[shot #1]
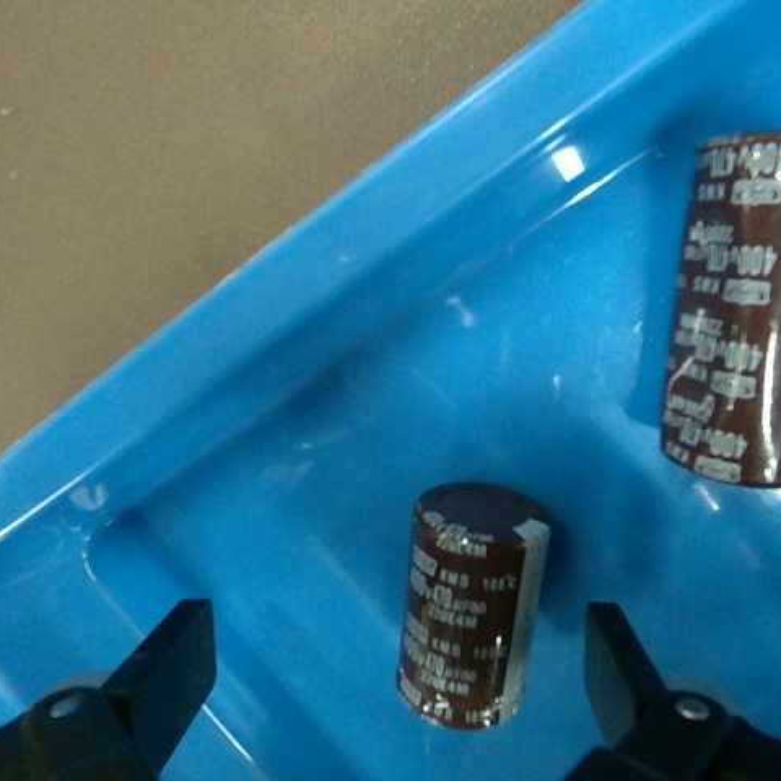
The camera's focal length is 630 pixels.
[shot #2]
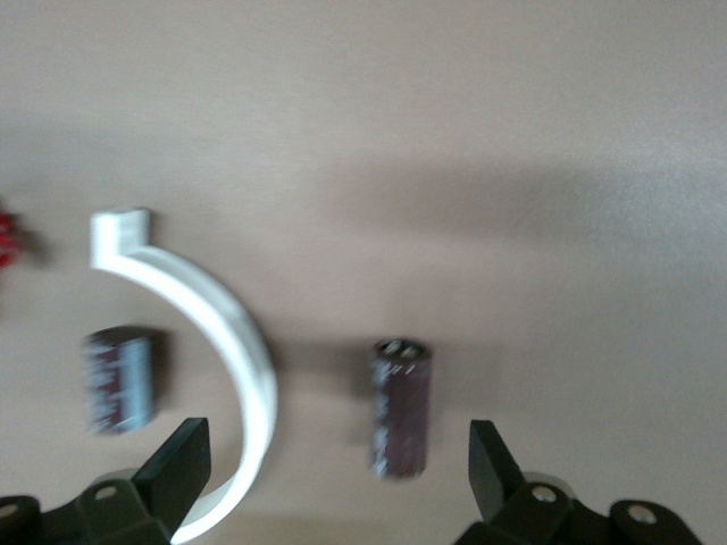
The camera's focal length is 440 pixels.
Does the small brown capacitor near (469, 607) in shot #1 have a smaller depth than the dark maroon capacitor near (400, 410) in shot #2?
Yep
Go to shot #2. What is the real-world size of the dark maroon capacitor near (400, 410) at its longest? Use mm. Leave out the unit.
66
